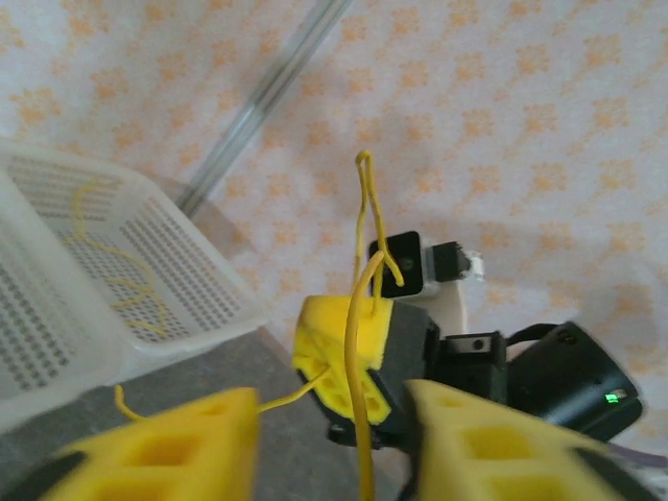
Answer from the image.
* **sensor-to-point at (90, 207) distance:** 63 cm
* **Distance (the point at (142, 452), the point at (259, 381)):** 60 cm
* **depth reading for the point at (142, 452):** 7 cm
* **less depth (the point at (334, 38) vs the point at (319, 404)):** the point at (319, 404)
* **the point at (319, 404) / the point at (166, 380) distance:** 38 cm
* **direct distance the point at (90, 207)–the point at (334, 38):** 52 cm
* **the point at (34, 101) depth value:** 49 cm
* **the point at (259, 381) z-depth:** 64 cm
